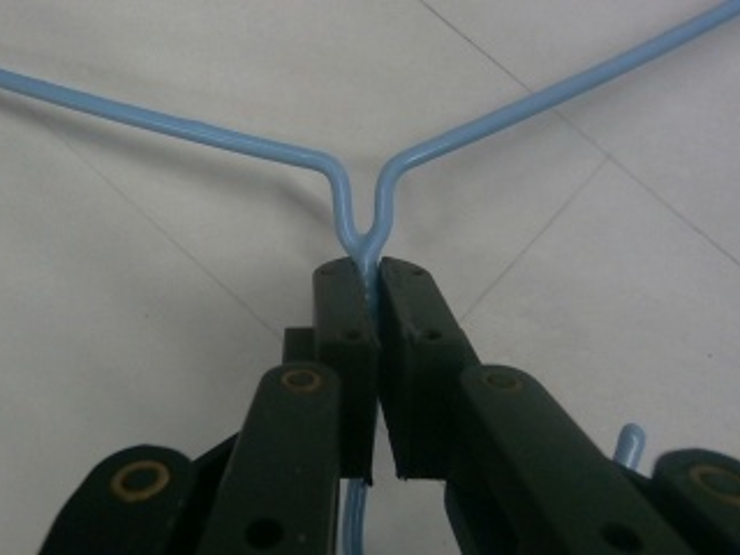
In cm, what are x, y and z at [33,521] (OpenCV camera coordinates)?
(-9.1, 6.6, 12.6)

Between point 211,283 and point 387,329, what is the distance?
0.064 m

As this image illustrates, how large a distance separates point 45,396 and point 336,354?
0.101m

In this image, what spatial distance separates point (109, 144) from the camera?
0.130m

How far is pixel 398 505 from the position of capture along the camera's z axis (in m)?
0.131

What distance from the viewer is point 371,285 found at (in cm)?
9.3

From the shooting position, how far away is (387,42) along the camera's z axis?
0.134m

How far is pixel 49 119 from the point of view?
0.129 metres

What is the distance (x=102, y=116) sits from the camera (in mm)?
130

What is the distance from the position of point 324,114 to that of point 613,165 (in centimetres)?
7.6

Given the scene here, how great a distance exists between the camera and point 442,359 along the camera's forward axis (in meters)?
0.074

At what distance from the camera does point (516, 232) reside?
0.441 ft

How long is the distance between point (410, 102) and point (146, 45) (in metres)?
0.073

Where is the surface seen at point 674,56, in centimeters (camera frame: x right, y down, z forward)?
(7.8, -5.7, 13.7)
